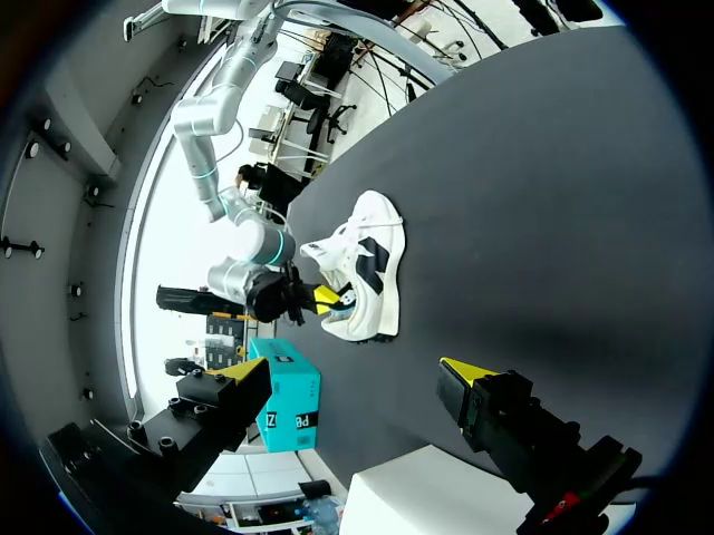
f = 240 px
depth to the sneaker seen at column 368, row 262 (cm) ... 38
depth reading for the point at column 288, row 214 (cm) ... 122
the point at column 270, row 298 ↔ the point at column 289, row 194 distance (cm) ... 242
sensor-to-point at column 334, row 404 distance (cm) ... 54
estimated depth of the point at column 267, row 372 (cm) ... 10
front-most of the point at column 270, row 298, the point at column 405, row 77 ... point at column 270, row 298
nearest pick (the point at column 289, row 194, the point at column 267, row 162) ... point at column 289, row 194
